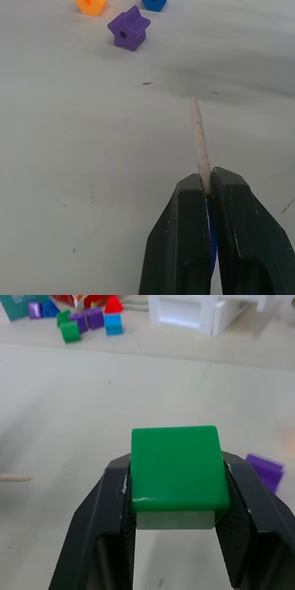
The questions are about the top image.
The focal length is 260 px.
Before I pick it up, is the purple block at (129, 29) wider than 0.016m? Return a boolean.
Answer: True
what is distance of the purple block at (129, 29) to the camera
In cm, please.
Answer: ~24.0cm.
